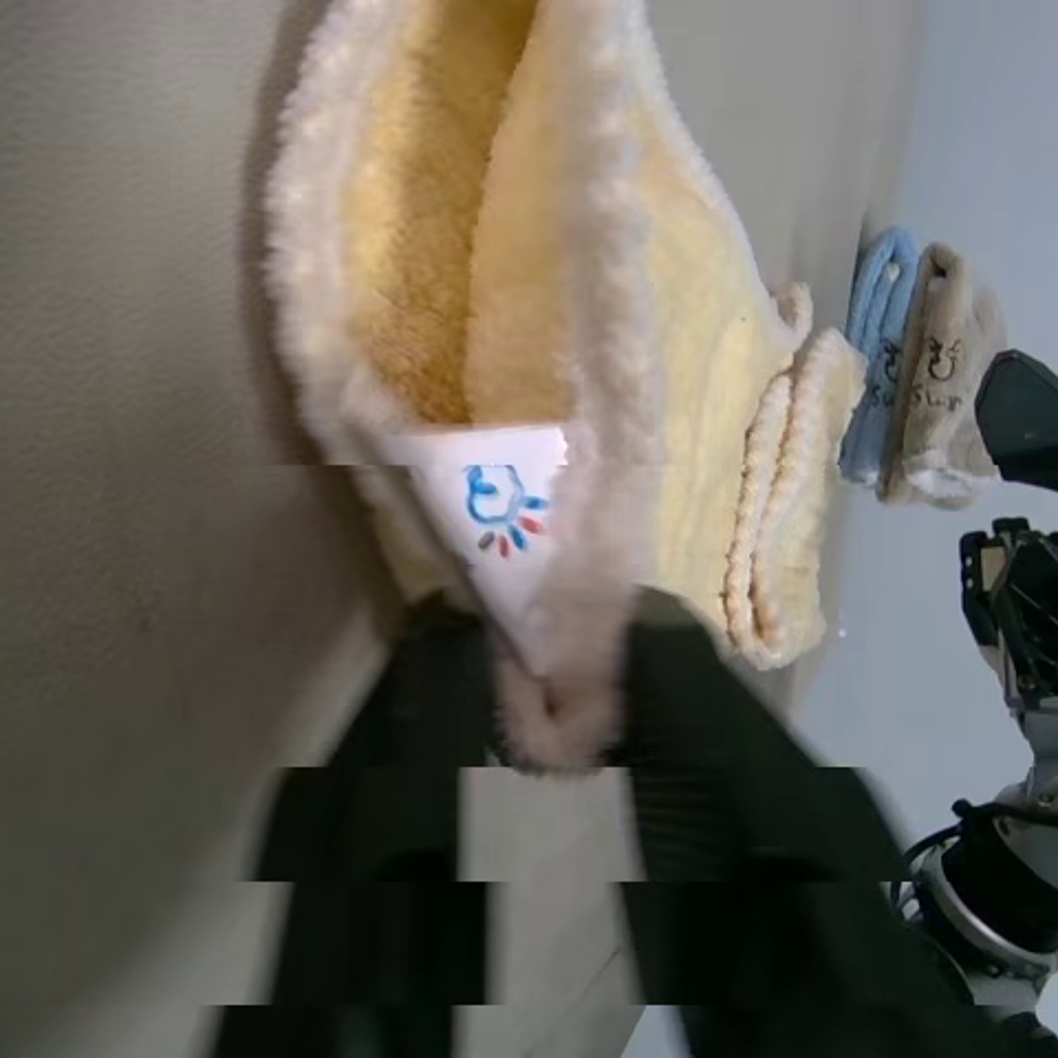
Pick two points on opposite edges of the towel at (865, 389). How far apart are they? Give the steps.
True span: about 15.1 cm
Opposite edges: (850, 478), (893, 228)
Span in the image = sqrt((893 - 850)^2 + (478 - 228)^2) = 254 px
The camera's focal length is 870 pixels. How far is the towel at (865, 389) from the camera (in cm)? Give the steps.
Depth = focal length * true span / span in the image = 870 * 15.1 / 254 = 51.7 cm
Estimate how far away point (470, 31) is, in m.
0.108
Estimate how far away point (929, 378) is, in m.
0.502
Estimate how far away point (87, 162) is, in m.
0.080
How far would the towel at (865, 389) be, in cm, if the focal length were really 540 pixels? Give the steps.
Depth = focal length * true span / span in the image = 540 * 15.1 / 254 = 32.1 cm
